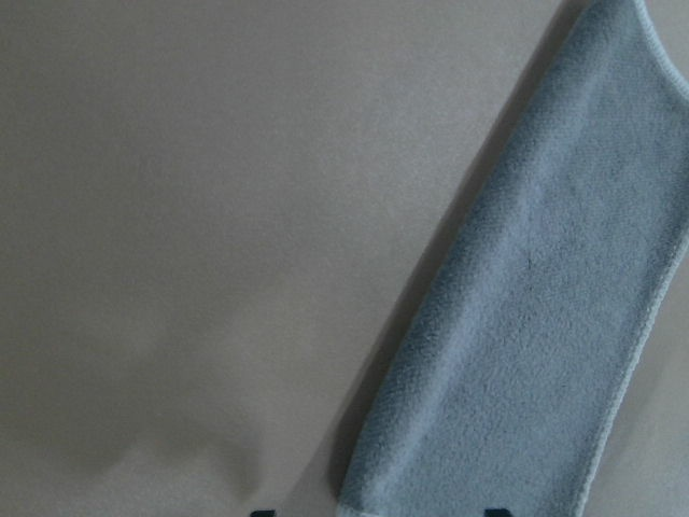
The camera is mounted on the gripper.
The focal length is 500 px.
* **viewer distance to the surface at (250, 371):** 162 mm
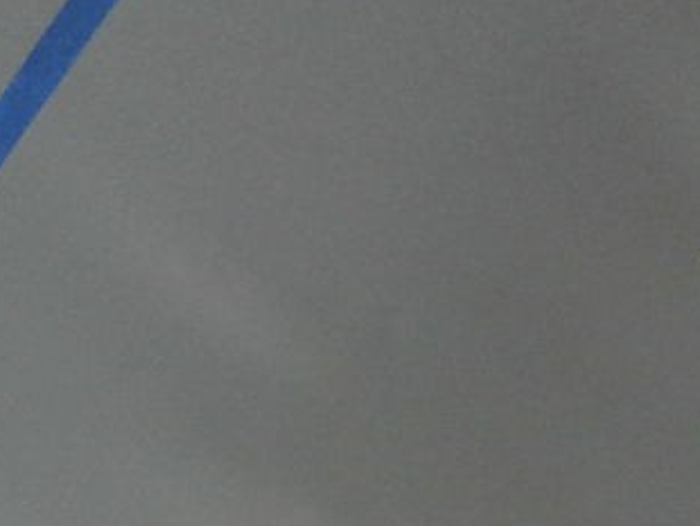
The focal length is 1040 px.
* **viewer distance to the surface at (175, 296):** 251 mm
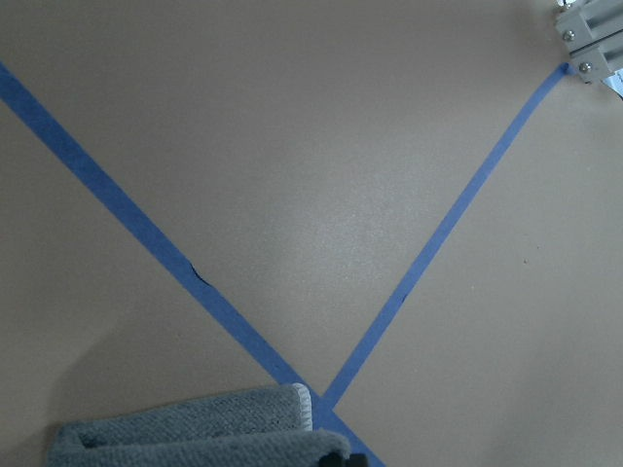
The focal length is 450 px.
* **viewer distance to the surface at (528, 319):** 331 mm
